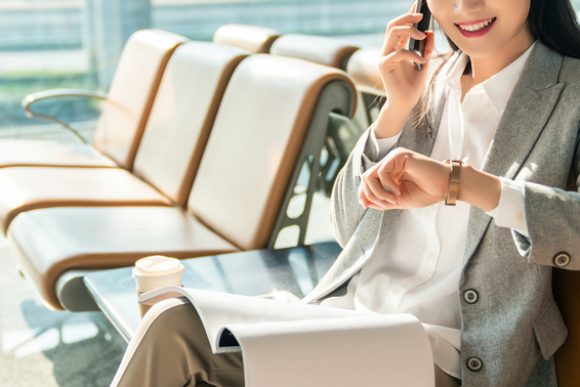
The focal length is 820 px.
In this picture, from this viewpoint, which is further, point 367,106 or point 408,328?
point 367,106

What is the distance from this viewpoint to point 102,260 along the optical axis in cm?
202

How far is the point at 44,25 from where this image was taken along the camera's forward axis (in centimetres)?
389

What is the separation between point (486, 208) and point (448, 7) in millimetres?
394

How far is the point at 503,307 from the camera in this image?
1.21m

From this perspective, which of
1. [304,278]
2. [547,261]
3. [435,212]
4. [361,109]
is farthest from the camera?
[361,109]

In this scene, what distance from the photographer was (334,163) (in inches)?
111

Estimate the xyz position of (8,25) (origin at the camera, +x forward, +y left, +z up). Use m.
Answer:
(3.84, 1.35, 0.81)

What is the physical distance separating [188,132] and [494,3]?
5.16 ft

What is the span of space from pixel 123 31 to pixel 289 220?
7.33 ft

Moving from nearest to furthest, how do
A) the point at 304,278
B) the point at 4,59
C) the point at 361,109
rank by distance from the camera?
the point at 304,278 → the point at 361,109 → the point at 4,59

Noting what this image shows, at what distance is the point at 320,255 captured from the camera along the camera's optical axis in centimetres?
203

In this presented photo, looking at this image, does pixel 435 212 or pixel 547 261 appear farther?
pixel 435 212

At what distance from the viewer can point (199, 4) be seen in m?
4.09

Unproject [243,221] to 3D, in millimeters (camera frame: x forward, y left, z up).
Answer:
(2128, 122, -73)

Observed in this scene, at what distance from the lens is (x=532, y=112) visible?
4.02 feet

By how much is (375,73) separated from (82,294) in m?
1.02

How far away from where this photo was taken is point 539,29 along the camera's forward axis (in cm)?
132

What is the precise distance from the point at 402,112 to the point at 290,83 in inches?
30.6

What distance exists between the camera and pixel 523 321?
118 cm

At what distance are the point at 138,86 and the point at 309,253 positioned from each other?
1.55 m

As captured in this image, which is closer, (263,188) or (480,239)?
(480,239)

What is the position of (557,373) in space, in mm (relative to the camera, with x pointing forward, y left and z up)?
(1266, -403, -270)
